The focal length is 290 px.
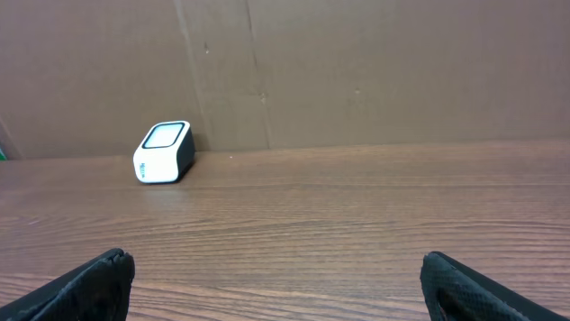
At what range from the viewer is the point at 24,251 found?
0.425 metres

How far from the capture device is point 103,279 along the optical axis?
78 mm

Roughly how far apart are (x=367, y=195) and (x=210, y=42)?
42.1cm

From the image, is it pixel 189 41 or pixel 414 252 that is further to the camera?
pixel 189 41

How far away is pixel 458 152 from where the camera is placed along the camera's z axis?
1.749 ft

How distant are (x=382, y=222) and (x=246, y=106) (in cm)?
37.5

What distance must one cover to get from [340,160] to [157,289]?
37.6cm

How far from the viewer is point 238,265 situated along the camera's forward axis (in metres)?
0.349

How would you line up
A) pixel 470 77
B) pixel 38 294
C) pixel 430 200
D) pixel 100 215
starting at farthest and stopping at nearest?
1. pixel 470 77
2. pixel 100 215
3. pixel 430 200
4. pixel 38 294

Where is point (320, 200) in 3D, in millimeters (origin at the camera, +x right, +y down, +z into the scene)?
(54, 61, 450)

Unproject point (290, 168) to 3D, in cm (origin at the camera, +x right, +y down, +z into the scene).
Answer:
(1.0, 1.5, 55.9)

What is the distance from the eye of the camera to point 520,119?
0.537 m

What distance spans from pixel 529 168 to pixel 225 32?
0.576 metres

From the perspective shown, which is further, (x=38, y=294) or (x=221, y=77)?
(x=221, y=77)

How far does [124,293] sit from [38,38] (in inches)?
32.48

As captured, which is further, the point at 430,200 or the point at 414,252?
the point at 430,200

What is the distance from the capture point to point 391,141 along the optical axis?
1.971ft

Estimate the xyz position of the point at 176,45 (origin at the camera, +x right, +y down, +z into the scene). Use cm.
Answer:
(-22.3, -23.7, 59.5)

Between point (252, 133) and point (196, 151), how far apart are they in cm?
15.0

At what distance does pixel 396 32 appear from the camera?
51.2 centimetres

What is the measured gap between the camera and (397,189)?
44.9 centimetres

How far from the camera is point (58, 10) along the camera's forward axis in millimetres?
613

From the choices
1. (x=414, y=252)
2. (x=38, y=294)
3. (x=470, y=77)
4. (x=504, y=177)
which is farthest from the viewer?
(x=470, y=77)
